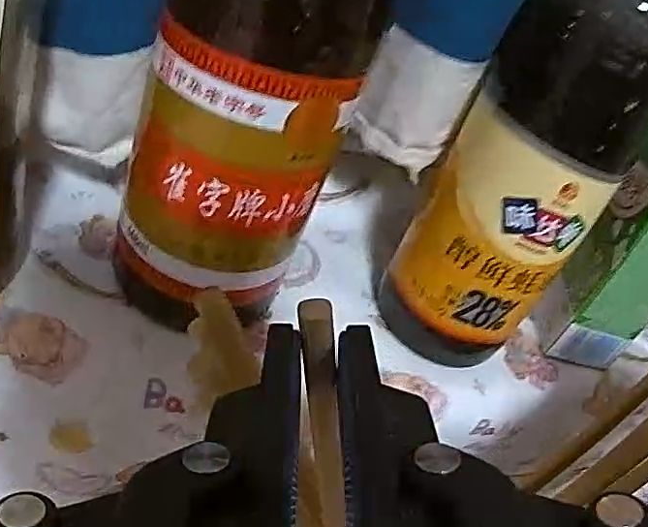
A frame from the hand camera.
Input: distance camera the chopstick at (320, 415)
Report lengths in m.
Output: 0.132
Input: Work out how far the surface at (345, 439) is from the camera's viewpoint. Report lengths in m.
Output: 0.092
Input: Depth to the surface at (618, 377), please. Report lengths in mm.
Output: 271
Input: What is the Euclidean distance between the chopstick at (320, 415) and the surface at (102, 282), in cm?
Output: 10.7
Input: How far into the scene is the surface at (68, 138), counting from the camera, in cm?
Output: 18.4
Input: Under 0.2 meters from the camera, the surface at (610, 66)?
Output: yes
